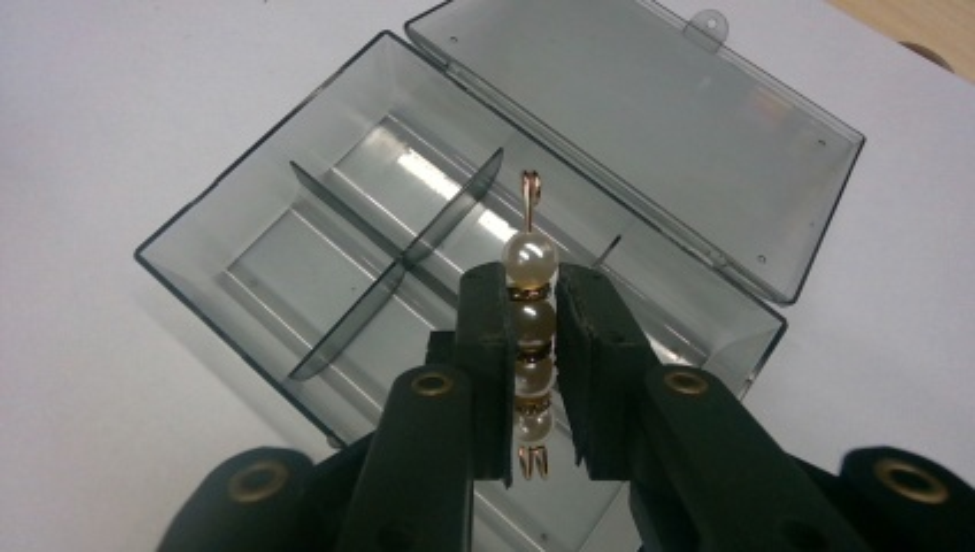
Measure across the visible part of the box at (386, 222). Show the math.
Actual size ≈ 29.3 cm
Opposite edges: (136, 253), (850, 166)
Apparent size = √((850 - 136)² + (253 - 166)²) = 719 px
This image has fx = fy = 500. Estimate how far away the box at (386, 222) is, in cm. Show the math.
Depth = focal length · actual size / apparent size = 500 · 29.3 / 719 = 20.4 cm
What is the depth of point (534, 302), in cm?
10.3
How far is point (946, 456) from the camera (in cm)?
19.6
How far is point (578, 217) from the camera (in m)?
0.206
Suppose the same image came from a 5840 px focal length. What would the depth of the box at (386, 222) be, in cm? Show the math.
Depth = focal length · actual size / apparent size = 5840 · 29.3 / 719 = 238.0 cm
